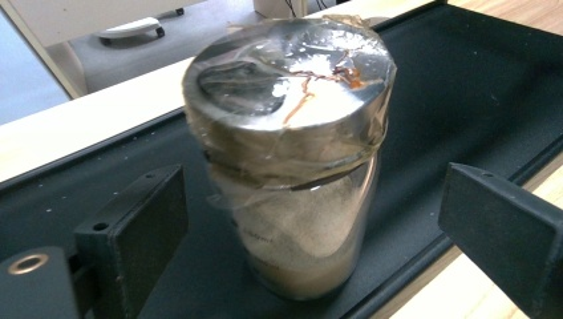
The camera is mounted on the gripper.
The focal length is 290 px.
| the metal-lidded jar at [292, 153] depth (from camera) | 6.2 cm |
| the spot at [15, 60] depth value | 102.0 cm |
| the spot at [510, 75] camera range | 23.9 cm |
| depth of the spot at [355, 200] | 8.8 cm |
